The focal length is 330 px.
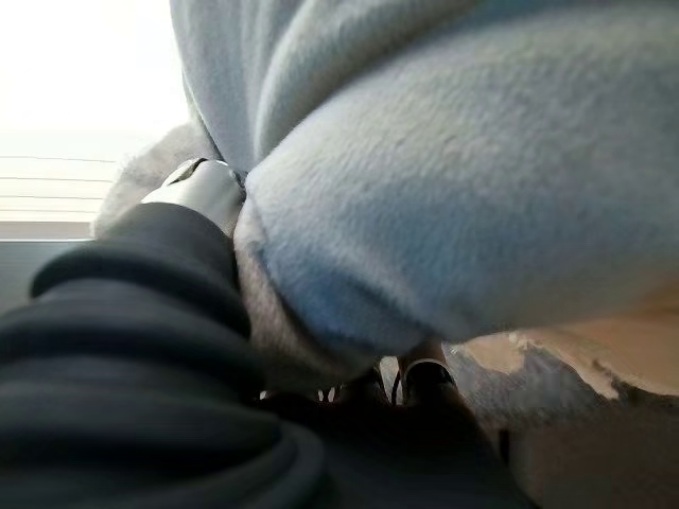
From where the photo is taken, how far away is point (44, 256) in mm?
670

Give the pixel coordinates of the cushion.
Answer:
(446,180)
